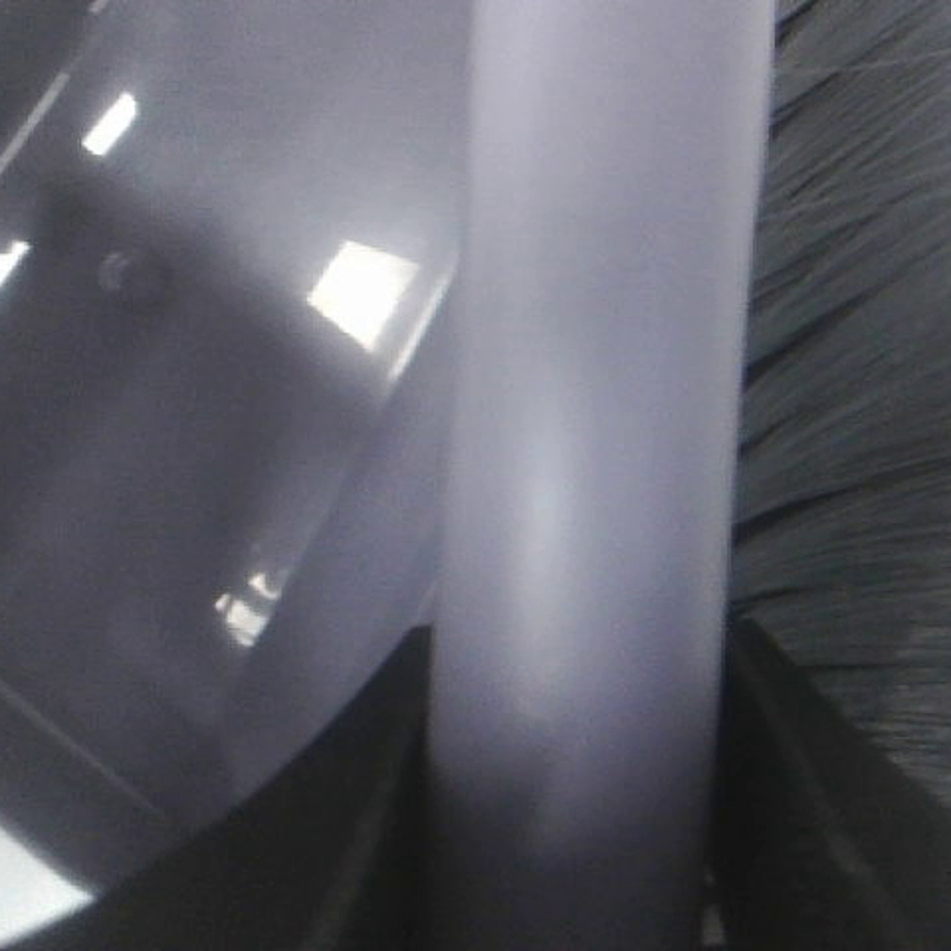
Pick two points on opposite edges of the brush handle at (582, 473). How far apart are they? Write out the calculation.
Actual size: about 2.6 cm
Edges: (450, 465), (729, 483)
Apparent size = sqrt((729 - 450)^2 + (483 - 465)^2) = 280 px
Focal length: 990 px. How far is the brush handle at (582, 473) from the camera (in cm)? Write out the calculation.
Distance from the camera = focal length * actual size / apparent size = 990 * 2.6 / 280 = 9.2 cm
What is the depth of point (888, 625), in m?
0.141
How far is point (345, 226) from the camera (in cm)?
14.5
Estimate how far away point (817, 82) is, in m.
0.141
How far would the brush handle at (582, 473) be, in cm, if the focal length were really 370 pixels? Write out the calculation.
Distance from the camera = focal length * actual size / apparent size = 370 * 2.6 / 280 = 3.4 cm
